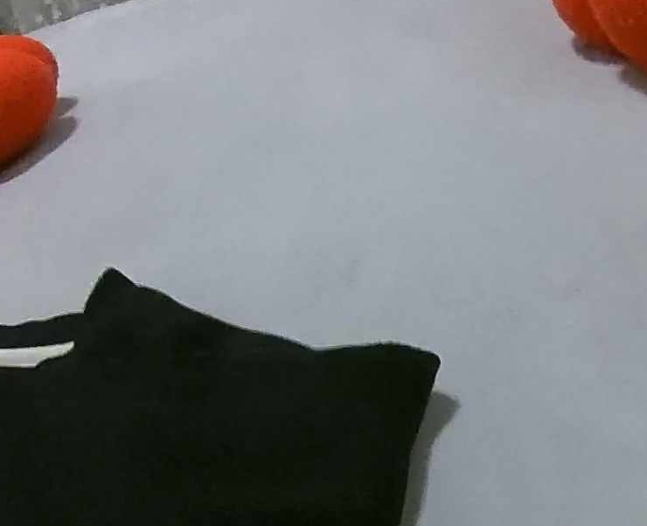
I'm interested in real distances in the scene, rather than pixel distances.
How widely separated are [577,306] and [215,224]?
17.9cm

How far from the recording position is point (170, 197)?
363 millimetres

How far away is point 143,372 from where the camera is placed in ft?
0.700

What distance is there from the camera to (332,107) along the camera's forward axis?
0.429 m

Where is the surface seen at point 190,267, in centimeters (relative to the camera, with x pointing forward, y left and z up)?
(29.4, 6.0, -0.1)

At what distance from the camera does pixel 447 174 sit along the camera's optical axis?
1.042 ft

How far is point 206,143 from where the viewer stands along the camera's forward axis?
42.3 centimetres

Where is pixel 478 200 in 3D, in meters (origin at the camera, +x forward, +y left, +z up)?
(0.291, -0.070, 0.030)

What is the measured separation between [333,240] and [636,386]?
0.477 ft

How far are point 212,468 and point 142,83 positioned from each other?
20.58 inches

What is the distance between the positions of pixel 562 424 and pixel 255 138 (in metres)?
0.287

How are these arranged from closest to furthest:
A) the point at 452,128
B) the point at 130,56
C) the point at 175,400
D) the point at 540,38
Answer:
the point at 175,400 → the point at 452,128 → the point at 540,38 → the point at 130,56

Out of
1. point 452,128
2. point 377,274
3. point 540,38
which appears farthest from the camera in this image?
point 540,38

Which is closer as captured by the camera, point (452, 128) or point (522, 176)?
point (522, 176)

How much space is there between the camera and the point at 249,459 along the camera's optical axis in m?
0.174

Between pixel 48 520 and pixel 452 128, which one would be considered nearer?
pixel 48 520

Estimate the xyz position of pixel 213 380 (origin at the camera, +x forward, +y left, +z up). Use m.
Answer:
(0.201, 0.035, -0.036)

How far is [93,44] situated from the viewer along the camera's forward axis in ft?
3.026

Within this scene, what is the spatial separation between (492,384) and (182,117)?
0.361 meters

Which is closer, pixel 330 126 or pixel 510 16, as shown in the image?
pixel 330 126

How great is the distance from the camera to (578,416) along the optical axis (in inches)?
7.05

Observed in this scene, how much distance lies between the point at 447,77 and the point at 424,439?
0.322 m

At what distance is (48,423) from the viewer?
0.206 m
